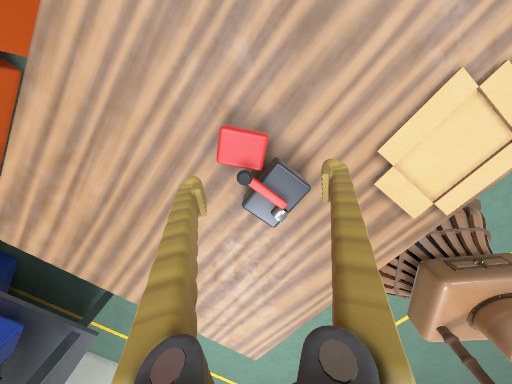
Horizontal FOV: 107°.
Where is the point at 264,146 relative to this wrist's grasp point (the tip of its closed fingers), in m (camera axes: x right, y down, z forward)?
(0.009, -0.072, 0.111)

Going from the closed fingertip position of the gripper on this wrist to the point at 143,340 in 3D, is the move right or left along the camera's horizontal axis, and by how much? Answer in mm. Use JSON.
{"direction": "left", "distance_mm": 44}

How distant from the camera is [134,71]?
34.7 centimetres

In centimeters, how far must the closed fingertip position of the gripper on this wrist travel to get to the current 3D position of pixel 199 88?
24.7

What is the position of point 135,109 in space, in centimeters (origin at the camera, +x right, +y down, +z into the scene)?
(-23.6, -16.2, 37.2)

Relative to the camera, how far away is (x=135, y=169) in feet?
1.375

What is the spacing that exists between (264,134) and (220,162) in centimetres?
9.7

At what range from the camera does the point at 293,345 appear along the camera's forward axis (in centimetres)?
197.3

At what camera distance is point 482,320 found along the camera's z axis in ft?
2.243

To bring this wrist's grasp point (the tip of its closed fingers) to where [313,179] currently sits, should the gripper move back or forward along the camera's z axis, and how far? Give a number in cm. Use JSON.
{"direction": "forward", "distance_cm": 18.4}

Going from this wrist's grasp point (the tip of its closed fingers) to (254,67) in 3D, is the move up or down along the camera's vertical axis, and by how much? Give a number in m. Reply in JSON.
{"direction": "up", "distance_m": 0.212}

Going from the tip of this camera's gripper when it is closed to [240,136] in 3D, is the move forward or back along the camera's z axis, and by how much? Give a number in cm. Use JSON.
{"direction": "forward", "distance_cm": 10.4}

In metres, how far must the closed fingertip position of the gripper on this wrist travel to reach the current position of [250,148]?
0.132

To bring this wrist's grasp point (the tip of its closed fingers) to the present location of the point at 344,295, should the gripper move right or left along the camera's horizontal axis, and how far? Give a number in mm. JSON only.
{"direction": "right", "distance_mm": 25}

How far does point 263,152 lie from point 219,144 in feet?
0.267

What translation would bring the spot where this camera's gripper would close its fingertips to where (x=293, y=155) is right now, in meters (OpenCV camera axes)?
(0.072, -0.066, 0.164)

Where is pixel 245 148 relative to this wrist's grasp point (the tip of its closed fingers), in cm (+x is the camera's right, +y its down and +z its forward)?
(-2.6, -6.8, 11.2)

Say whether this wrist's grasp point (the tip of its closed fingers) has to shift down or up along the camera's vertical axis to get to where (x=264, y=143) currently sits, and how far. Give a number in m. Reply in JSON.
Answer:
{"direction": "up", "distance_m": 0.077}

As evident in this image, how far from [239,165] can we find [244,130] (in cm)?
6.4

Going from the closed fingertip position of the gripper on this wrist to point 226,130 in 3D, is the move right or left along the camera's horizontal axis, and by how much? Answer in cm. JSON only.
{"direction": "left", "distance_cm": 5.9}
